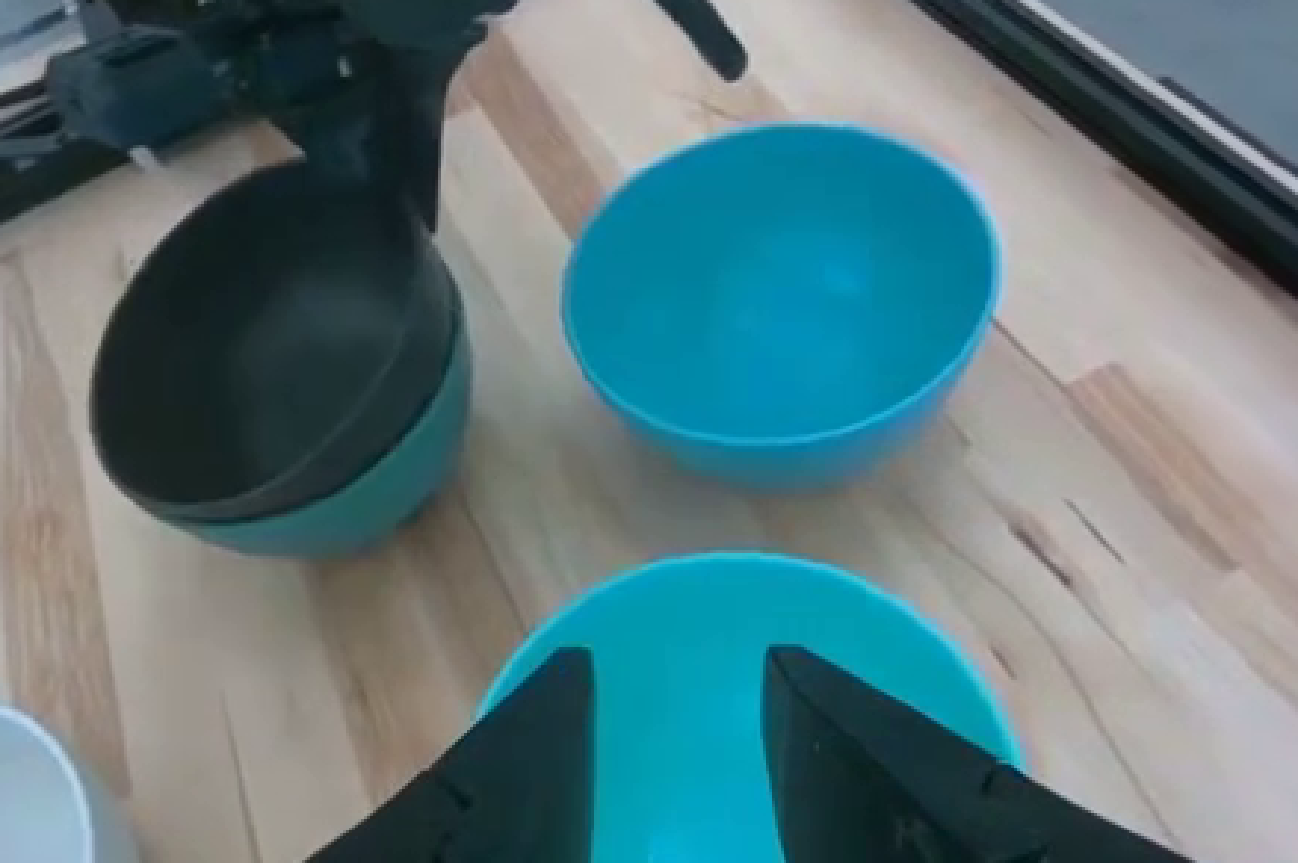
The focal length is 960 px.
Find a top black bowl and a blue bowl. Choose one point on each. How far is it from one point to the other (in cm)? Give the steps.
Top black bowl: pixel (276, 344), depth ≈ 39.9 cm
Blue bowl: pixel (782, 279), depth ≈ 40.0 cm
Gap in the image plane ≈ 21.2 cm
Depth gap = 40.0 − 39.9 = 0.1 cm
Total distance = √(gap in the image plane² + depth gap²) = √(21.2² + 0.1²) = 21.2 cm
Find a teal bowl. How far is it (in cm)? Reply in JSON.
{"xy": [341, 524], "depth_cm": 33.5}
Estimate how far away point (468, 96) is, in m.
0.549
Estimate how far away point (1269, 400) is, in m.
0.352
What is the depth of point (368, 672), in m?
0.374
